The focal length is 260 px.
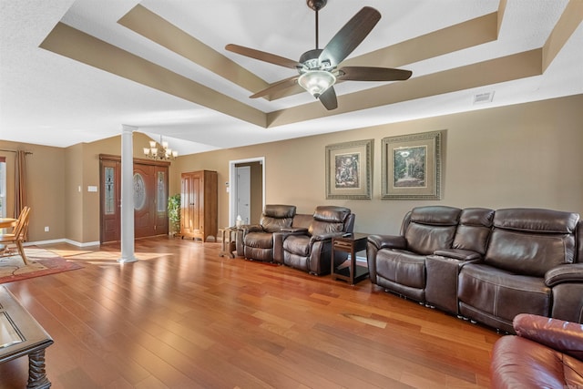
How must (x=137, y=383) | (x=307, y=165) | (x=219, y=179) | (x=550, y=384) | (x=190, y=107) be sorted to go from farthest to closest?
(x=219, y=179) → (x=307, y=165) → (x=190, y=107) → (x=137, y=383) → (x=550, y=384)

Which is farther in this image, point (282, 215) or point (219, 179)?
point (219, 179)

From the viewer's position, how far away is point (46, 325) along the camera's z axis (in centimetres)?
238

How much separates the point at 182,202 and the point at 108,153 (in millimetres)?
2151

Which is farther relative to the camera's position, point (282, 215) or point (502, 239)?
point (282, 215)

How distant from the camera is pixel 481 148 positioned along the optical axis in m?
3.72

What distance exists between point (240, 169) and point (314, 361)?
20.2 ft

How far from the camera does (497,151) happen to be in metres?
3.61

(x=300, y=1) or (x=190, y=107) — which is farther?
(x=190, y=107)

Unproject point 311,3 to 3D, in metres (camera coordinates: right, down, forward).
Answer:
(0.17, -1.63, 2.21)

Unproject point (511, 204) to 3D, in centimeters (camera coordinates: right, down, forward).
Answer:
(300, 14, 354)

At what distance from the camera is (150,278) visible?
3.74 m

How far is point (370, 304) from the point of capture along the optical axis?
9.45 ft

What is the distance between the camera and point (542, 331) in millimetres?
1364

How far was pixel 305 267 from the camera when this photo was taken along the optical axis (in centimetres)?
404

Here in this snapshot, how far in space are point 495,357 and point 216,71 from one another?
141 inches

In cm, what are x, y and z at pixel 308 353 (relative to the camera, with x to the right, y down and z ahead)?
(13, 122, 200)

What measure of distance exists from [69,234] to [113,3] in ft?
21.8

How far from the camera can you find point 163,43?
2.64 m

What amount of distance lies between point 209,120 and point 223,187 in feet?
9.64

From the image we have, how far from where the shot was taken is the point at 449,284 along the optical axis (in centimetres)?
259

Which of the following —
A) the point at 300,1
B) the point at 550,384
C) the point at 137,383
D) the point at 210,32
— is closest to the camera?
the point at 550,384

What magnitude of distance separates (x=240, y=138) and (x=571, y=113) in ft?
16.8
